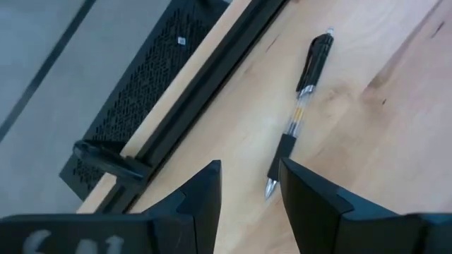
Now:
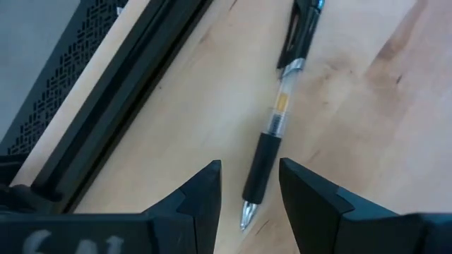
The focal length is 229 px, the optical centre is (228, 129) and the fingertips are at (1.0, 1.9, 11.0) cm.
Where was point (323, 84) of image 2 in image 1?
[328, 103]
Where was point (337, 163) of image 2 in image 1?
[336, 158]
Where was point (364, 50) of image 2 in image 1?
[359, 80]
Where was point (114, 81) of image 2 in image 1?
[188, 97]
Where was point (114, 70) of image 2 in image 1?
[188, 91]
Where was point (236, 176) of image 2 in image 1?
[264, 161]
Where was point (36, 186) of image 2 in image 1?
[138, 158]
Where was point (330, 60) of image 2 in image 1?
[334, 87]
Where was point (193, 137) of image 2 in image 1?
[236, 134]
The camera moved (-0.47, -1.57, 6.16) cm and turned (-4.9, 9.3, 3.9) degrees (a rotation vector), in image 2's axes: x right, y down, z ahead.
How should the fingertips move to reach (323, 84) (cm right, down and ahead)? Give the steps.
Same point in image 1: (328, 103)
Lens distortion: small
Corrected for the turn = (328, 103) rotated by (4.9, -9.3, -3.9) degrees = (285, 80)
Parallax in x = 285 − 323 = -38 px
Pixels from centre = 285 − 228 = 57 px
Depth = (focal length × move right − pixels from centre × move ahead) ÷ parallax = (229 × (-0.47) − 57 × 6.16) ÷ (-38) = (-107.63 − 351.12) ÷ (-38) = -458.75 ÷ (-38) = 12.1 cm
Right of the camera = (x − centre x) × depth ÷ focal length = (323 − 228) × 12.1 ÷ 229 = 5.0 cm
Down from the camera = (y − centre y) × depth ÷ focal length = (84 − 129) × 12.1 ÷ 229 = -2.4 cm
Offset = (right, down, depth) − fingertips = (5.0, -2.4, 12.1) − (1.0, 1.9, 11.0) = (4.0, -4.3, 1.1) cm
Is that point where the fingertips would close? no
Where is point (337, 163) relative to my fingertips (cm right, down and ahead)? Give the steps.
Same point in image 1: (336, 158)
Lens distortion: small
Corrected for the turn = (336, 158) rotated by (4.9, -9.3, -3.9) degrees = (294, 131)
Parallax in x = 294 − 337 = -43 px
Pixels from centre = 294 − 228 = 66 px
Depth = (focal length × move right − pixels from centre × move ahead) ÷ parallax = (229 × (-0.47) − 66 × 6.16) ÷ (-43) = (-107.63 − 406.56) ÷ (-43) = -514.19 ÷ (-43) = 12.0 cm
Right of the camera = (x − centre x) × depth ÷ focal length = (337 − 228) × 12.0 ÷ 229 = 5.7 cm
Down from the camera = (y − centre y) × depth ÷ focal length = (163 − 129) × 12.0 ÷ 229 = 1.8 cm
Offset = (right, down, depth) − fingertips = (5.7, 1.8, 12.0) − (1.0, 1.9, 11.0) = (4.7, -0.1, 1.0) cm
Is that point where the fingertips would close? maybe
